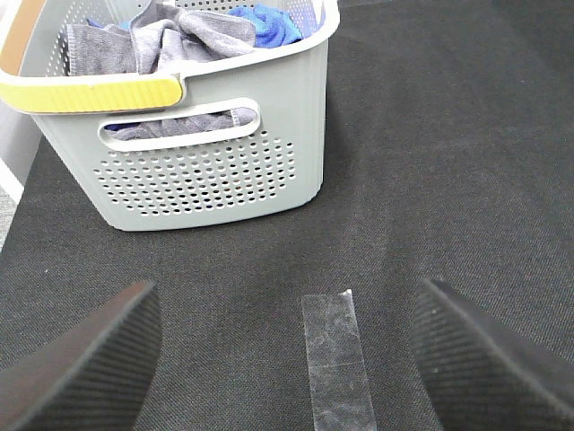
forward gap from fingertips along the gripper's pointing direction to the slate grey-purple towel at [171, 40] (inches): 15.6
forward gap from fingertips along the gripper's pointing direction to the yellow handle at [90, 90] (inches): 8.1
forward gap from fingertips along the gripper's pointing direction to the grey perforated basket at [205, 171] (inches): 10.3
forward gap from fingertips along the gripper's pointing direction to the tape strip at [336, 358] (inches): 7.1
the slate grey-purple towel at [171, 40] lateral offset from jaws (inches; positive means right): -4.5
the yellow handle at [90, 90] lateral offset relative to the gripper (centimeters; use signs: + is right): -12.8
